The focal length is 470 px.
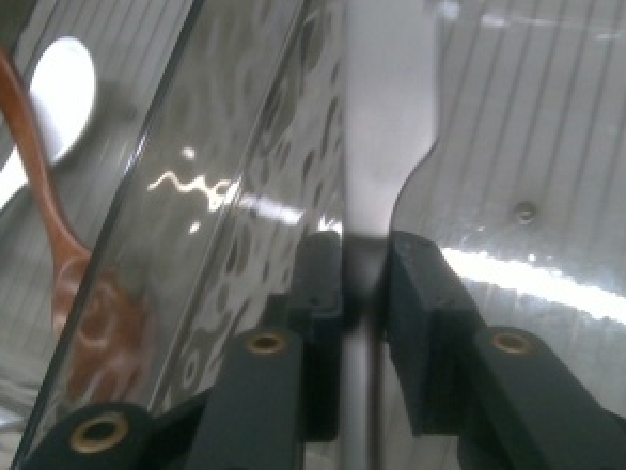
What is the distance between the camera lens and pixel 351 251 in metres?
0.098

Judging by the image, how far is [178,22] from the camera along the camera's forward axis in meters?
0.229

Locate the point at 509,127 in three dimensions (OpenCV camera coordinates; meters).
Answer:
(0.077, -0.042, 0.179)

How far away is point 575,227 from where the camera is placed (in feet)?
0.545

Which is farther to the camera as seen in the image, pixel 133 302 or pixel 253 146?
pixel 253 146

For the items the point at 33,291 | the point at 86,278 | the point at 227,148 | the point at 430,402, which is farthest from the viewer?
the point at 33,291

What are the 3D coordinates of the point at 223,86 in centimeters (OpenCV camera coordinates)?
(-3.0, -5.0, 15.6)

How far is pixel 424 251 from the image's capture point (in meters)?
0.094

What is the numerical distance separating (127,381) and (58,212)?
91mm

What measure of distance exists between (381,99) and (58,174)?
0.616 feet

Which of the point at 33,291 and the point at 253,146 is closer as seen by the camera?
the point at 253,146

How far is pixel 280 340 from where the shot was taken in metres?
0.071

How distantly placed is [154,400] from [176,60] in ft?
0.381

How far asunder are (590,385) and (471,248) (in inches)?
2.39

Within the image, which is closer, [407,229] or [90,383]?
[90,383]

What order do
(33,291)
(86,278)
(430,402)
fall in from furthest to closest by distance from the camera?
(33,291) → (86,278) → (430,402)

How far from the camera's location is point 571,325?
0.524ft

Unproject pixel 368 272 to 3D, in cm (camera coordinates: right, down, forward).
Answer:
(1.2, 0.8, 9.8)

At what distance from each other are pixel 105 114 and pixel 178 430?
20.2cm

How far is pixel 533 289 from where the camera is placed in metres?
0.165

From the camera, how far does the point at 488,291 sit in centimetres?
16.8

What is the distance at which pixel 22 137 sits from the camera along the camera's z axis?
21.1 cm
